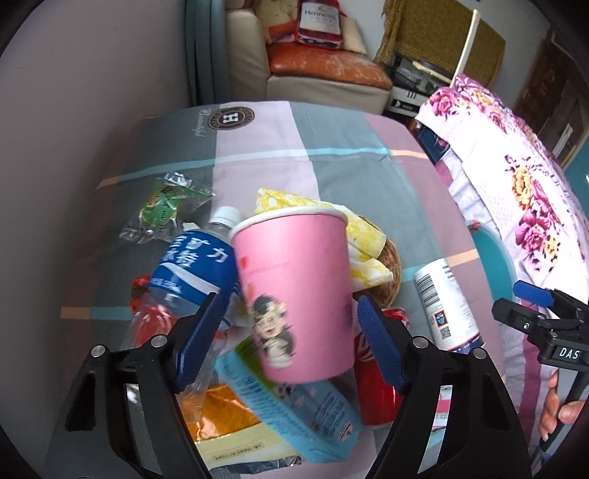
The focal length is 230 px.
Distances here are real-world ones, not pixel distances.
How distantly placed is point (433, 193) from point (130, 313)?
446 mm

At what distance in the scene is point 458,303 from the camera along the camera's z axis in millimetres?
172

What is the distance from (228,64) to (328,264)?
3.422 feet

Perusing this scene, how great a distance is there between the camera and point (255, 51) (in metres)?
0.711

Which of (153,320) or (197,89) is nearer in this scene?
(153,320)

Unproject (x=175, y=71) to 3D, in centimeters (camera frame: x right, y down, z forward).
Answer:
(-45.8, -68.5, 64.5)

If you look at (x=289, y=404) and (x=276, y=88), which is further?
(x=276, y=88)

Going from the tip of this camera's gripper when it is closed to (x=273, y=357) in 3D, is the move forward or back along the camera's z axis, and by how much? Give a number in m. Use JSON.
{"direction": "back", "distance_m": 0.030}

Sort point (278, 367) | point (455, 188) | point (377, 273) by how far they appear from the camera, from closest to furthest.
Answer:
point (278, 367) < point (377, 273) < point (455, 188)

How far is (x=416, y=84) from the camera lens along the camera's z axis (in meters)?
1.148

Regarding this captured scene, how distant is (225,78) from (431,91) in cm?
138.9

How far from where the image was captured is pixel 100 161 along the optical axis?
32.4 centimetres

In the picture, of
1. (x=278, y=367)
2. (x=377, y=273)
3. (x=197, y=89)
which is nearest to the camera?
(x=278, y=367)

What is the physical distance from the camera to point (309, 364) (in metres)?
0.096

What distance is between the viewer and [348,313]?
0.110m

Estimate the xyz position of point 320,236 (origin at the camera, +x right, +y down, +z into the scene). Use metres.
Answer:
(0.015, -0.002, 0.106)

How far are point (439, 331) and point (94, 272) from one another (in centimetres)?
38.9

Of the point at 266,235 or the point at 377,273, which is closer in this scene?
the point at 266,235

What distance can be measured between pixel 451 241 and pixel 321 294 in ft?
0.905

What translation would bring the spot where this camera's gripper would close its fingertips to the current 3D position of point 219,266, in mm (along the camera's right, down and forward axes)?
(-43, -18, 7)

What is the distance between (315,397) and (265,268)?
0.104 meters

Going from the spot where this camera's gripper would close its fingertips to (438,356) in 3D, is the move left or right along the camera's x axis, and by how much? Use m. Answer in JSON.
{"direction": "right", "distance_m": 0.054}

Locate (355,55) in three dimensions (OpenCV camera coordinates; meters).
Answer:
(0.396, -1.082, 0.954)

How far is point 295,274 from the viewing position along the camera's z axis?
0.336 ft

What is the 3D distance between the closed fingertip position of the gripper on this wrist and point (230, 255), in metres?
0.047

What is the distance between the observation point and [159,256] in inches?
8.60

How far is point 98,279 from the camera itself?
19.3 centimetres
